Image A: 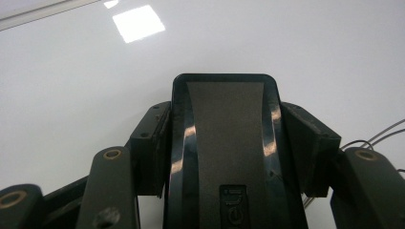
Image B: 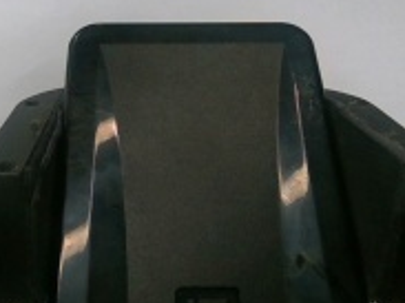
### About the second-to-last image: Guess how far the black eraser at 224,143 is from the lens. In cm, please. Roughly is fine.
8 cm.

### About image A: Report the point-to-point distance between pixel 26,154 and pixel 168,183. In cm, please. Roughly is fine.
9 cm.

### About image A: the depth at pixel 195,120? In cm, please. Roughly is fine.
9 cm.

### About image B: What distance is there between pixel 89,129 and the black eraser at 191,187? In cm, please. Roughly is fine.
2 cm.

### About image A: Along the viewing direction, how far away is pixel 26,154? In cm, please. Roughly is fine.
11 cm.

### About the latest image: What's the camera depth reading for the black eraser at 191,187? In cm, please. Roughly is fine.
8 cm.

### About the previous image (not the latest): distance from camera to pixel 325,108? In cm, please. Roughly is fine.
13 cm.

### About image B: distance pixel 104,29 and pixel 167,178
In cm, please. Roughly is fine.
4 cm.

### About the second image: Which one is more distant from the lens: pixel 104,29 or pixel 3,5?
Pixel 3,5.

